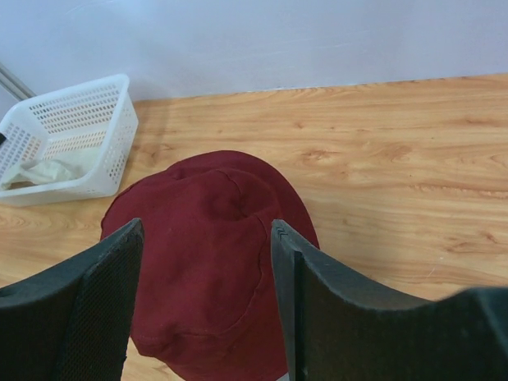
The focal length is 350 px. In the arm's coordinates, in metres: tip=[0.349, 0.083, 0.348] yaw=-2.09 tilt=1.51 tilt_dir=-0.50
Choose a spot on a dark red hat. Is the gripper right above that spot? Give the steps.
Dark red hat: pixel (207, 204)
Where the gripper would land: (321, 363)
Offset right in the picture ≈ -0.036 m
Offset up in the picture ≈ 0.067 m
Picture right, in the arm's axes = (cos(yaw), sin(yaw)) = (cos(-2.09), sin(-2.09)) = (-0.496, -0.868)
Picture up, in the arm's axes = (-sin(yaw), cos(yaw)) = (0.868, -0.496)
Move = offset right × picture right + offset up × picture up = -0.036 × (-0.496, -0.868) + 0.067 × (0.868, -0.496) = (0.076, -0.002) m
New position = tip + move = (0.349, 0.083) + (0.076, -0.002) = (0.425, 0.081) m
Distance to move = √(0.076² + (-0.002)²) = 0.076 m
Lined up (within 0.02 m)? 0.076 ≥ 0.02, so no
